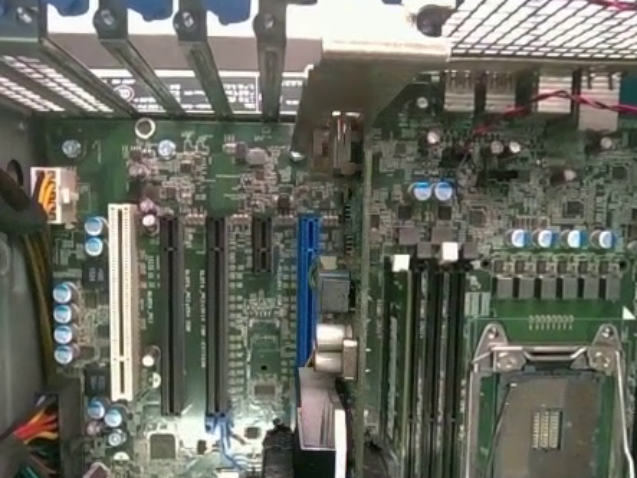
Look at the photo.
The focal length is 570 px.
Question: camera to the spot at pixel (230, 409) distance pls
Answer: 257 mm

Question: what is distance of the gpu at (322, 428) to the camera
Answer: 131 mm

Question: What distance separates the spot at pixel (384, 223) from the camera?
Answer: 262 mm

